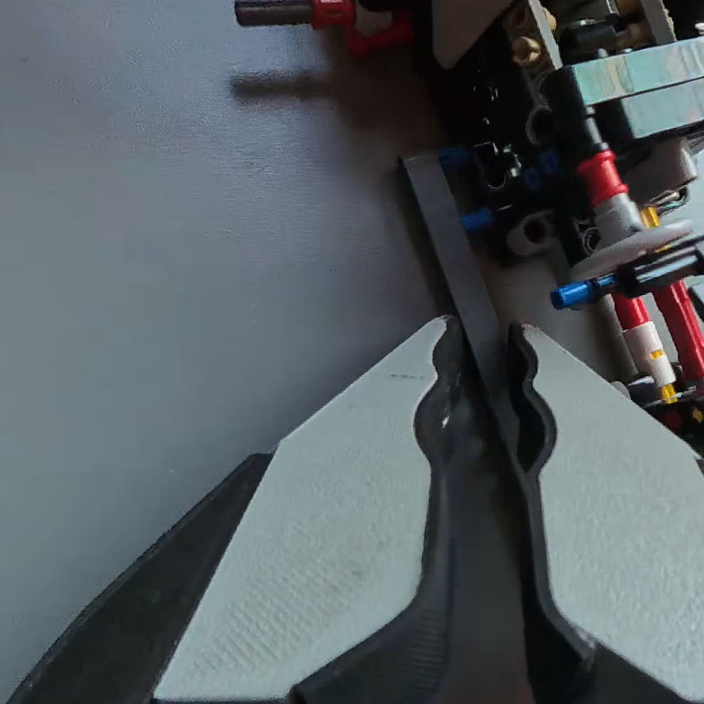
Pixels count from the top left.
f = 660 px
am i right that point (493, 415) is further from camera than point (215, 609)
yep
am i right that point (481, 28) is further from camera than point (324, 565)
yep
am i right that point (398, 660) is further from camera than point (24, 323)
nope
So how far is point (324, 565) from point (691, 60) (centimeters)?
11.4 cm
